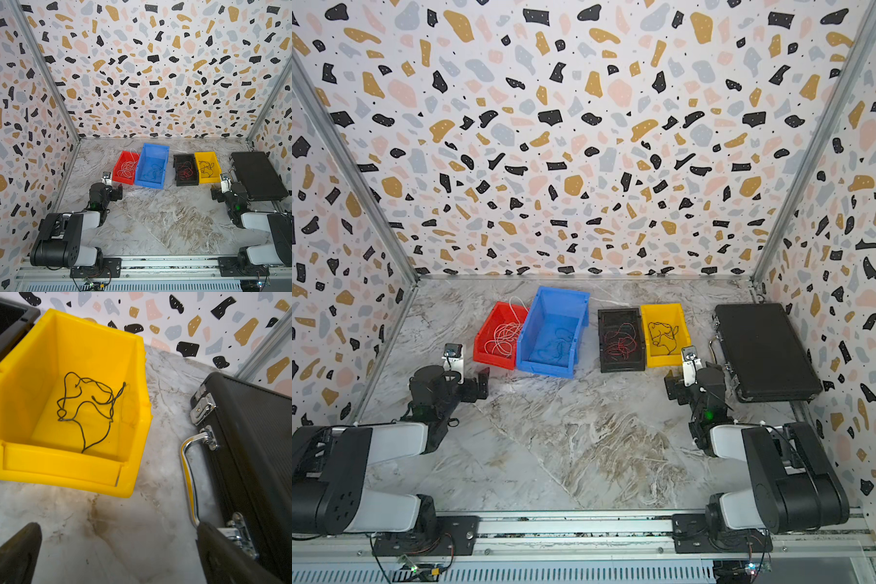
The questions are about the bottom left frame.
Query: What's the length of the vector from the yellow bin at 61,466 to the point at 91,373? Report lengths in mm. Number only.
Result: 157
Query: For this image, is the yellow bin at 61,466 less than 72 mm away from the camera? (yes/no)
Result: No.
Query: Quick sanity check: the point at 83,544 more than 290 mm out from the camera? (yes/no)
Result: No.
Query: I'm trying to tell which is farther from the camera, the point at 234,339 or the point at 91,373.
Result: point at 234,339
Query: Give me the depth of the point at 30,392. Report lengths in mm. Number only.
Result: 141
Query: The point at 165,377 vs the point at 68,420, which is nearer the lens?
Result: point at 68,420
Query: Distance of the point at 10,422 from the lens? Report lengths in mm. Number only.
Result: 117
